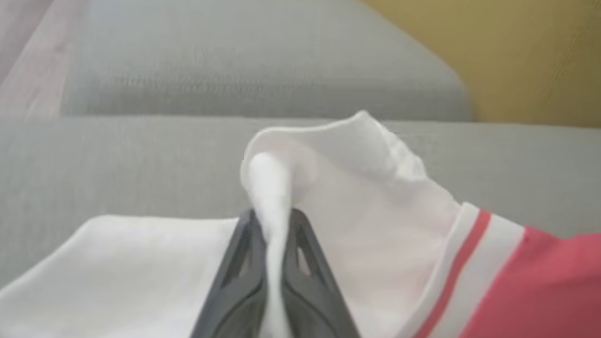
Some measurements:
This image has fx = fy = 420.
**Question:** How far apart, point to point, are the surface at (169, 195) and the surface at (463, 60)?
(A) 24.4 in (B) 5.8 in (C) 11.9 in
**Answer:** (A)

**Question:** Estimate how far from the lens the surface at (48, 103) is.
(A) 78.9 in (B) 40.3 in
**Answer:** (B)

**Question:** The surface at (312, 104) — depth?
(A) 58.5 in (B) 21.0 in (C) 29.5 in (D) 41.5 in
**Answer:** (B)

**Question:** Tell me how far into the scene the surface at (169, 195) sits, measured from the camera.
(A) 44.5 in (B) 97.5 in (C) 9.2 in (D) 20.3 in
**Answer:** (C)

